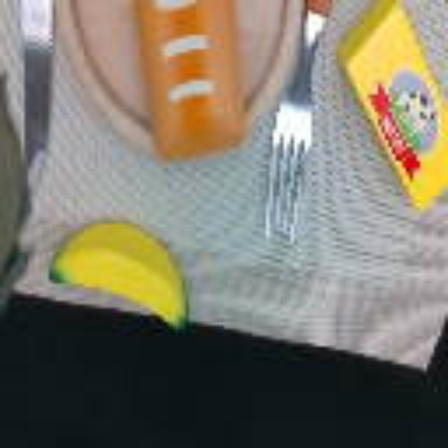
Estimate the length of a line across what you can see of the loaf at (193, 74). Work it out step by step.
True span ~ 4.4 cm
Edges: (148, 81), (238, 68)
Apparent span = sqrt((238 - 148)**2 + (81 - 68)**2) = 91 px
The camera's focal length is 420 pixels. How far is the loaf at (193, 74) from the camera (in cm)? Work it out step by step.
Depth = focal length * true span / apparent span = 420 * 4.4 / 91 = 20.3 cm
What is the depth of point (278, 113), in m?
0.240
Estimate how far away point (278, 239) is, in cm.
26.9
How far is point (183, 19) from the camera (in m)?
0.197
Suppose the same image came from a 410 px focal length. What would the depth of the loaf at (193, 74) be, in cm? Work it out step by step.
Depth = focal length * true span / apparent span = 410 * 4.4 / 91 = 19.8 cm
